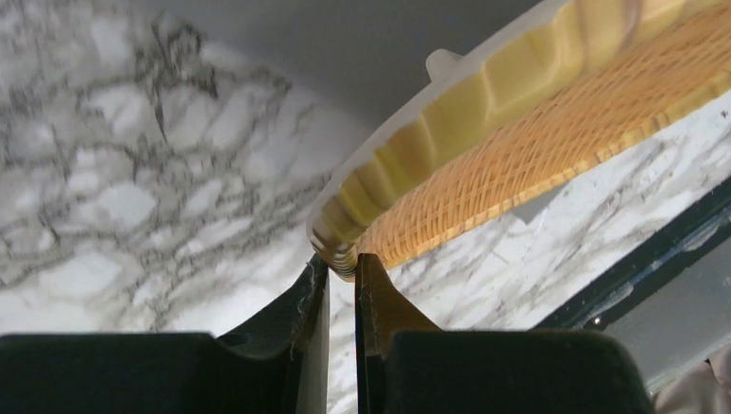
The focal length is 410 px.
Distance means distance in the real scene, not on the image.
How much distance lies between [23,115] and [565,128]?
204 mm

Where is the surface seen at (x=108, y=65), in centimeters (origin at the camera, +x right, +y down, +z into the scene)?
(-9.0, -4.9, 14.3)

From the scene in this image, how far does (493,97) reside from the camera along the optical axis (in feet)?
0.246

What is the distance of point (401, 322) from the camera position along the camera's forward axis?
83mm

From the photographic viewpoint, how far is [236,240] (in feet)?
0.684

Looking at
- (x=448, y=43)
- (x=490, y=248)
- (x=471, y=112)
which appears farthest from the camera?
(x=490, y=248)

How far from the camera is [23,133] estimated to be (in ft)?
0.481

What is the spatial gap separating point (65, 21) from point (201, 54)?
0.041 metres

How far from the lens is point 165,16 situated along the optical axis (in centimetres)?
13.8

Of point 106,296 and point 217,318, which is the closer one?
point 106,296

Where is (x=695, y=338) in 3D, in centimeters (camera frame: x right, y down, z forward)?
(52.6, 21.0, 63.7)

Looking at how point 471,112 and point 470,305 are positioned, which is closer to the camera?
point 471,112

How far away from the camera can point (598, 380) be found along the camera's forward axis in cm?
3.2

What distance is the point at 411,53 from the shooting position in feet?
0.562

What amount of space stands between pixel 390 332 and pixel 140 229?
15.3 cm

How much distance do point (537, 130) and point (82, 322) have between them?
0.232m

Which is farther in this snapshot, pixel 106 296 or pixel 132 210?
pixel 106 296

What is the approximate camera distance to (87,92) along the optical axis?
14.6 centimetres

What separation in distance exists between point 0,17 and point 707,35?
244mm

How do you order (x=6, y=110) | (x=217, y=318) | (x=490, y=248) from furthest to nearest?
(x=490, y=248) > (x=217, y=318) > (x=6, y=110)

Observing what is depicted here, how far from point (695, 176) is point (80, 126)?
0.425 metres

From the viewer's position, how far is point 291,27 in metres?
0.149

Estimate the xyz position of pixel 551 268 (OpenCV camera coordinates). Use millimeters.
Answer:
(157, 52, 342)
